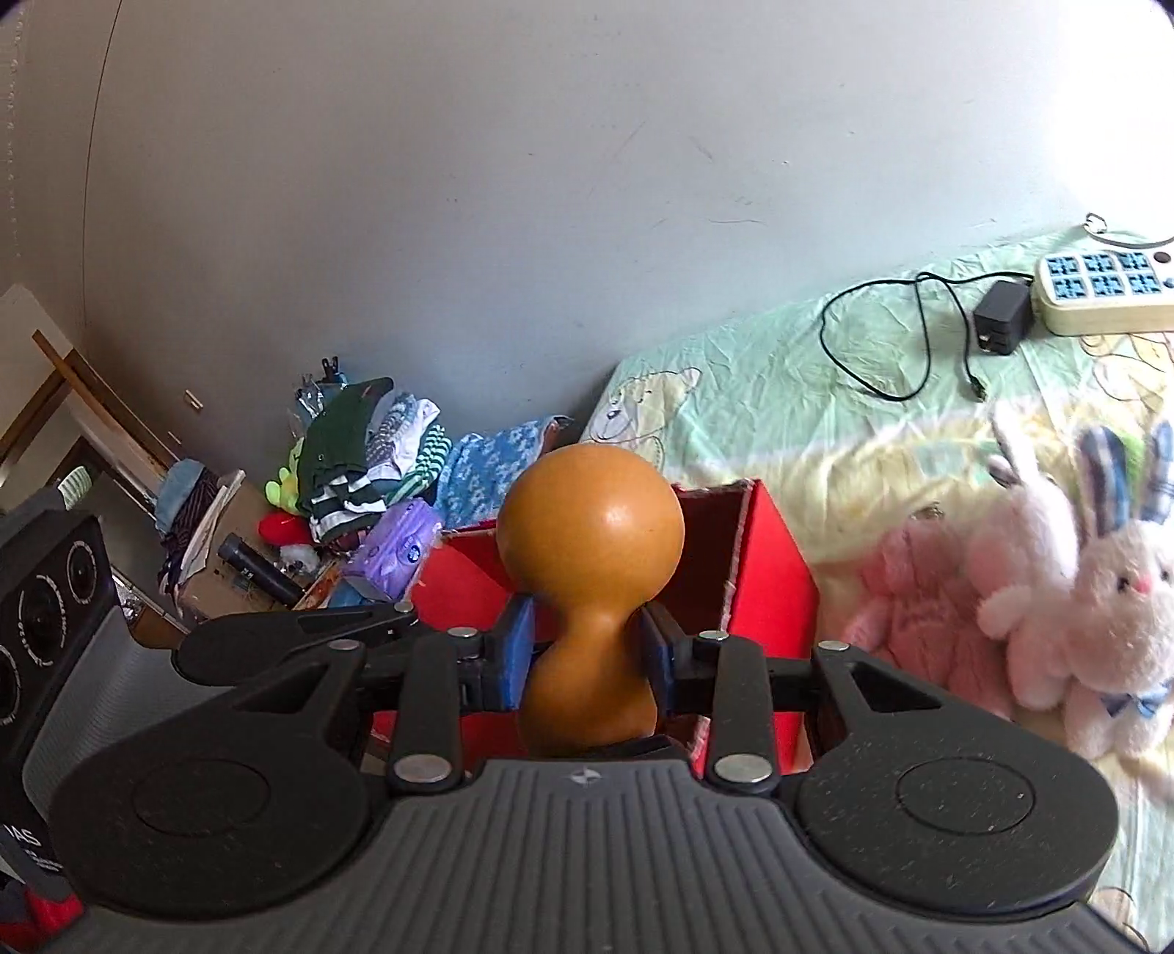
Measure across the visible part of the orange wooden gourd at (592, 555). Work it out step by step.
Physical span ≈ 7.2 cm
Edge pixels: (579, 444), (616, 742)
Span in pixels = √((616 - 579)² + (742 - 444)²) = 300 px
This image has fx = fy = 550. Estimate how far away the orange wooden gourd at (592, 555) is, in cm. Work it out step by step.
Depth = focal length × physical span / span in pixels = 550 × 7.2 / 300 = 13.2 cm
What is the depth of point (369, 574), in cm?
67.6
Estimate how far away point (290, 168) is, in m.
0.665
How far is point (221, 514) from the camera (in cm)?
107.8
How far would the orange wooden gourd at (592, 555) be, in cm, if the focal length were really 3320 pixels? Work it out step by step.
Depth = focal length × physical span / span in pixels = 3320 × 7.2 / 300 = 79.7 cm
